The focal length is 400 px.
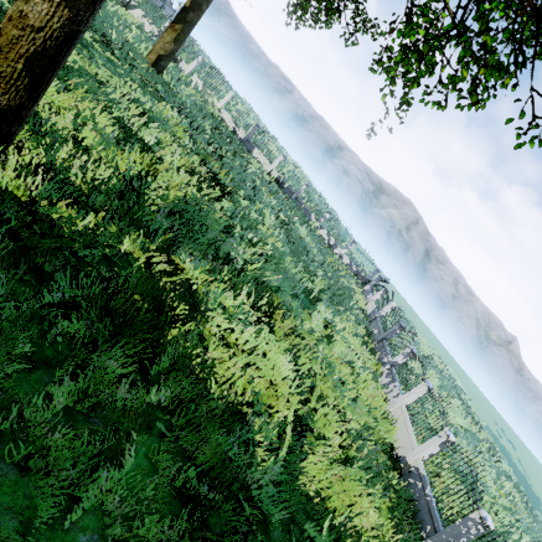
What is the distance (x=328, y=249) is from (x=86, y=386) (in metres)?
28.5

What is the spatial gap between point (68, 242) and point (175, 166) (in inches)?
297

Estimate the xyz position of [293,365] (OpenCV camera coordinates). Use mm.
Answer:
(716, 2827, 11789)

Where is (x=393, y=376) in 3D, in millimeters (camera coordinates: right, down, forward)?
(5893, 5028, 18291)

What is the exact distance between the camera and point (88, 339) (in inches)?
264

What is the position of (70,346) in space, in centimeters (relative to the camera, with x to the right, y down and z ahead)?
(-309, 119, 650)

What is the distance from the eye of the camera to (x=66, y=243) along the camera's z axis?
8094 mm

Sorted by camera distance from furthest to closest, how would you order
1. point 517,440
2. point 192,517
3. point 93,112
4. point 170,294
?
point 517,440 > point 93,112 > point 170,294 > point 192,517

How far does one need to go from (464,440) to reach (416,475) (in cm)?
1513

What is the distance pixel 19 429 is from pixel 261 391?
17.8 feet

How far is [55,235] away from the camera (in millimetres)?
7829

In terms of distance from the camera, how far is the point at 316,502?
8.61 meters

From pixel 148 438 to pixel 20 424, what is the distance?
186cm

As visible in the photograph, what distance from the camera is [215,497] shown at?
260 inches

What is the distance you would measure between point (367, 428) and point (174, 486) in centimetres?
918

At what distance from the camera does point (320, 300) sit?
18.8 meters

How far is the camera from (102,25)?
69.3 feet

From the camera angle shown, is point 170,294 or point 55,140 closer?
point 170,294

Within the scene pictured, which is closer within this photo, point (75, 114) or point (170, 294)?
point (170, 294)

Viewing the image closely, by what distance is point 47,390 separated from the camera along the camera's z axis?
225 inches

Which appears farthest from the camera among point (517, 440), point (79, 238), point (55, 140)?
point (517, 440)

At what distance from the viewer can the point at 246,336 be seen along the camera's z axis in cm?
1091

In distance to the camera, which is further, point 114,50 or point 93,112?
point 114,50
